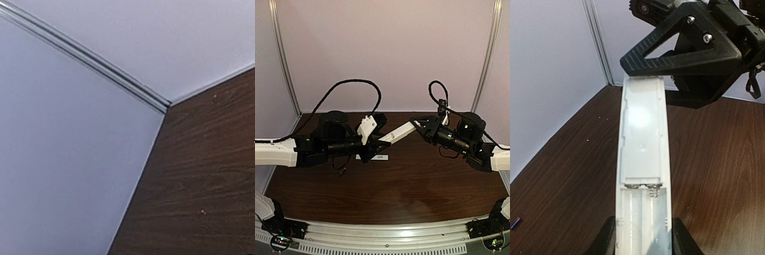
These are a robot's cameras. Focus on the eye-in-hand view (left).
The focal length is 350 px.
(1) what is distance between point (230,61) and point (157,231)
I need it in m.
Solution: ~0.363 m
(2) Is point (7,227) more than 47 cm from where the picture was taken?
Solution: yes
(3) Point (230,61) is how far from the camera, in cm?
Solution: ~68.8 cm
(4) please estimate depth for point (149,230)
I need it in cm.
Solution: ~65.2 cm
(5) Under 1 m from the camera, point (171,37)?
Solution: yes
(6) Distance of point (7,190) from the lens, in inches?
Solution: ~28.9 in
